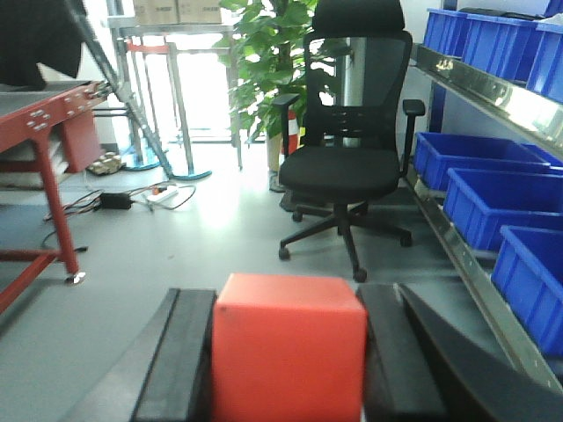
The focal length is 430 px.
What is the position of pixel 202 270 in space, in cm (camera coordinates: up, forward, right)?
(-33.4, 189.4, -35.0)

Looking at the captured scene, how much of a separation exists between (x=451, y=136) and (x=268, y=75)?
1.03 meters

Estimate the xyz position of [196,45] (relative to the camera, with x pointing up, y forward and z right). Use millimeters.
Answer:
(1034, 3032, -600)

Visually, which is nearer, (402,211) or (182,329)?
(182,329)

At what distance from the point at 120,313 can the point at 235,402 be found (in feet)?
5.69

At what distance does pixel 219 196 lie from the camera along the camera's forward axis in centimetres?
258.2

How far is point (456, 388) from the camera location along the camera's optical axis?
7.0 cm

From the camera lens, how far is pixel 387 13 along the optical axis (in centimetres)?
184.4

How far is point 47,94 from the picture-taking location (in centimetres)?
175.5

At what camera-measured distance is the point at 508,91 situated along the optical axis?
110.2 centimetres

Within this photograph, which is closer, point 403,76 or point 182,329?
point 182,329

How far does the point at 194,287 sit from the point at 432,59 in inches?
51.56

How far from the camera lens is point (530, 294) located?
1073 mm

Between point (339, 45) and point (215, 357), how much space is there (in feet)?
7.08

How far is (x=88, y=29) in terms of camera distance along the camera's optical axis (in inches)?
71.75

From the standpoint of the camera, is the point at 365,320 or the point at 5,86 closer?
the point at 365,320

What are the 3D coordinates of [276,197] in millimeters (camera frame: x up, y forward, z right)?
(-20, 2538, -37)

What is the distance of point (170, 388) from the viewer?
7.3cm

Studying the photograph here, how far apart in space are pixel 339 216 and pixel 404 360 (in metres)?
1.87

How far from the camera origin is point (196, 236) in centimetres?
216.1

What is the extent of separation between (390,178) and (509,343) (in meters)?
0.74

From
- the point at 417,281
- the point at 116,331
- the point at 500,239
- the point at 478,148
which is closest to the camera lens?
the point at 500,239

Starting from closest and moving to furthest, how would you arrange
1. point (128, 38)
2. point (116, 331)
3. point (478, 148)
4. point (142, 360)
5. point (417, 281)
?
point (142, 360)
point (116, 331)
point (417, 281)
point (478, 148)
point (128, 38)
